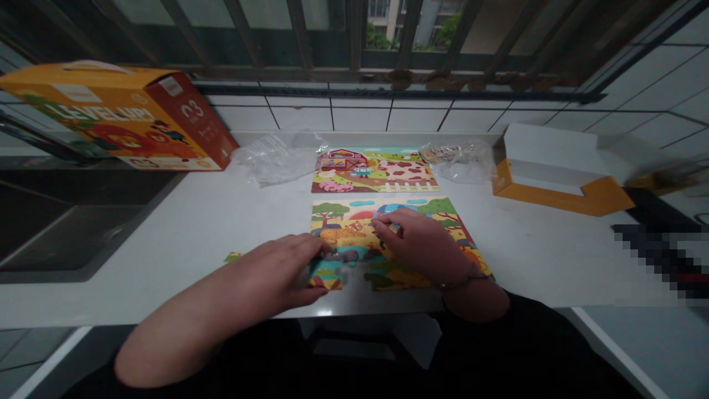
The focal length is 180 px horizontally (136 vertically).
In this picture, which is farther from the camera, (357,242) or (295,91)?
(295,91)

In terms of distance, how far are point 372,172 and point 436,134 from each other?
0.818 ft

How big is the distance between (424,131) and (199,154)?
56.6 cm

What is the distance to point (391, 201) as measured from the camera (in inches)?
15.67

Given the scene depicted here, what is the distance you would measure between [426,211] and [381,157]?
0.249 meters

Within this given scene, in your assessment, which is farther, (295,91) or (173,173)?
(173,173)

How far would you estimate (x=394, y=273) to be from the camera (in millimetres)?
289

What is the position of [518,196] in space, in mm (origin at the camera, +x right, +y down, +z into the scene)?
(349, -13, 390)

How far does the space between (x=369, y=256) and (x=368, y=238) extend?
41 millimetres

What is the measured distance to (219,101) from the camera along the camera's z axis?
41.1cm

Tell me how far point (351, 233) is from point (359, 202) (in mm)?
97

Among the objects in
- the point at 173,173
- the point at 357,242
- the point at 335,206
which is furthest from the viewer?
the point at 173,173

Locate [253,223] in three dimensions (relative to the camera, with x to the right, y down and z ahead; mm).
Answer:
(-211, 61, 353)

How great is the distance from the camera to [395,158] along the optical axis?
19.91 inches

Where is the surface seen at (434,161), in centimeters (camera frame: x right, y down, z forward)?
(20.6, -14.3, 48.7)

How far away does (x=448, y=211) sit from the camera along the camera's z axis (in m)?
0.385

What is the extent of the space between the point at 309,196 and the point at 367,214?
142 mm

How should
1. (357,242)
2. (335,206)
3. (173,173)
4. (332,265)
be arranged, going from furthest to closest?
(173,173) > (335,206) > (357,242) > (332,265)

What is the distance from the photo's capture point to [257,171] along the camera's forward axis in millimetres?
446

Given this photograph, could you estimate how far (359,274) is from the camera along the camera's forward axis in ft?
0.951

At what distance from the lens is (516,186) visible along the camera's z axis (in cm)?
37.7

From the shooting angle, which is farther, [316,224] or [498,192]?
[498,192]

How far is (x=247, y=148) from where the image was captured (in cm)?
39.3
